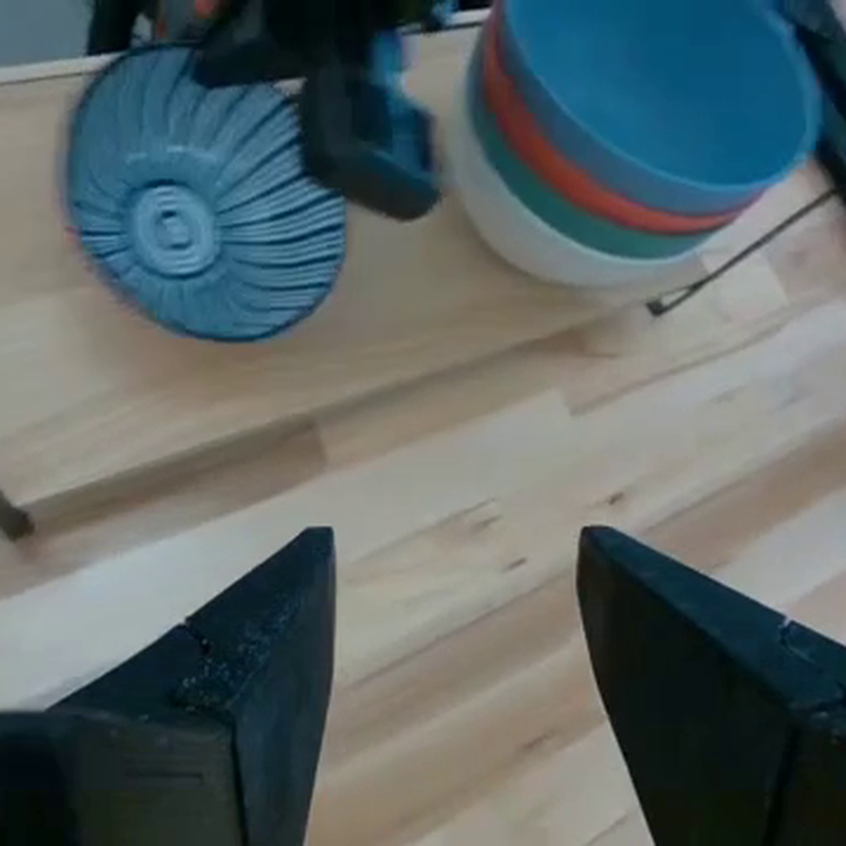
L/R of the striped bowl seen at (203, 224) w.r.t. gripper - Left.
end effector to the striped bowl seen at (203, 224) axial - 25.7 centimeters.
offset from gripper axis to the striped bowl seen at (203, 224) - Left: 9.6 centimeters; up: 2.6 centimeters.
